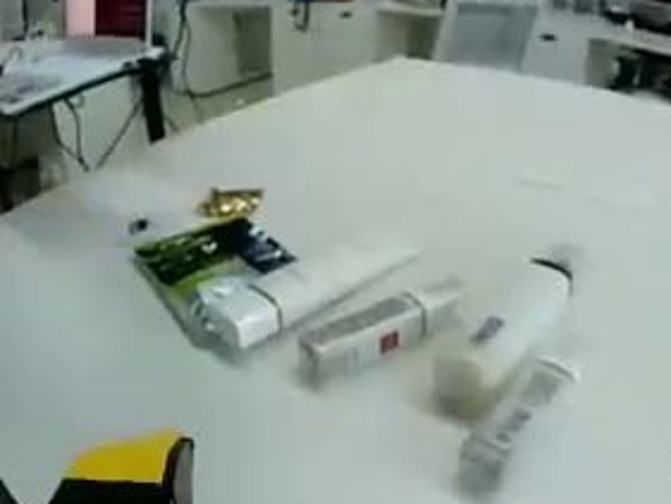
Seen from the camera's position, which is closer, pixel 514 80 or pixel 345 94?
pixel 345 94

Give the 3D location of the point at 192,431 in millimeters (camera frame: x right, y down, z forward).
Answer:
(-90, 109, 288)

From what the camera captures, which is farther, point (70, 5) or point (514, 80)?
point (514, 80)

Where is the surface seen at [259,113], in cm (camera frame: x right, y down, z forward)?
(-13.4, -23.2, 83.0)

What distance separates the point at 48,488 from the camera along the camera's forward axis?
24.3 cm

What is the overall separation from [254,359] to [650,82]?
371.9 cm

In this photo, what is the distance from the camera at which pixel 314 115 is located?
80.5 cm

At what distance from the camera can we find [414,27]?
277.0 cm

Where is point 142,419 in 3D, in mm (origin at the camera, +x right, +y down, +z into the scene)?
(-126, 107, 295)

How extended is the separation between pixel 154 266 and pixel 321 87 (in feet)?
2.128

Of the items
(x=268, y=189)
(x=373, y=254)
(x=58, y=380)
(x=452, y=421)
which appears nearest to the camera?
(x=452, y=421)

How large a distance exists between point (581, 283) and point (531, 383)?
0.164 m

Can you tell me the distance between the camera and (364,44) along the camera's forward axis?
8.802 ft

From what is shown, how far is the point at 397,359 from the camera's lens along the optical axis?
0.333m

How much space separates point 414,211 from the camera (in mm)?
511

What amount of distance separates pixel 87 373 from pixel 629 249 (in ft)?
1.577

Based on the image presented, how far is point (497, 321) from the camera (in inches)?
11.70

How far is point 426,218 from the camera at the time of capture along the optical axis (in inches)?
19.61

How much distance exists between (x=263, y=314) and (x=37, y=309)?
0.733 ft

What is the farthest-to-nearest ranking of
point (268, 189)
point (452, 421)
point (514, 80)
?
point (514, 80), point (268, 189), point (452, 421)

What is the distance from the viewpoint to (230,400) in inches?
12.18

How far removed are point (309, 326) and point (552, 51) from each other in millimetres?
2244

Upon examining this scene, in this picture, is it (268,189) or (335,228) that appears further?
(268,189)
